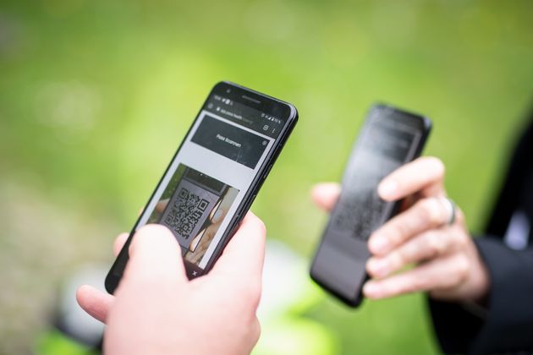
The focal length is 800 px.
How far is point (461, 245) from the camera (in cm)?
59.7
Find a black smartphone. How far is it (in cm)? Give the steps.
Location: (215, 175)
Edges: (112, 292), (266, 95)
Span in pixels = √((266 − 112)² + (292 − 95)²) = 250 px
Physical span ≈ 14.0 cm
Distance from the camera = focal length × physical span / span in pixels = 800 × 14.0 / 250 = 44.8 cm
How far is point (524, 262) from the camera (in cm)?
62.7
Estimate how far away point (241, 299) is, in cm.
39.2
